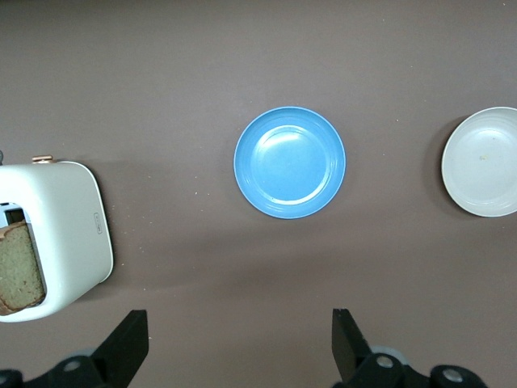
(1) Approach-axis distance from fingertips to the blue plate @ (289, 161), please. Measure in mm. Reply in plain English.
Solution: The approach depth from the fingertips to the blue plate @ (289, 161) is about 415 millimetres.
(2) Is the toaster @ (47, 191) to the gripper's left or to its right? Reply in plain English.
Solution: Horizontally, the toaster @ (47, 191) is offset from the gripper to the left.
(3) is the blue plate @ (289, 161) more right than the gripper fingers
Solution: yes
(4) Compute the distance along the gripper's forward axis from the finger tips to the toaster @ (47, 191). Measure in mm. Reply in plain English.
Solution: The gripper's remaining advance to be level with the toaster @ (47, 191) is 277 millimetres.
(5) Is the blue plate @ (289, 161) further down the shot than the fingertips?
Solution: No.
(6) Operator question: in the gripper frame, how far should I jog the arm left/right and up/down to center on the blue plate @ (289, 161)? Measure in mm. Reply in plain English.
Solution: Aligning the claw with the blue plate @ (289, 161) in gripper coordinates takes 61 millimetres right and 92 millimetres up.
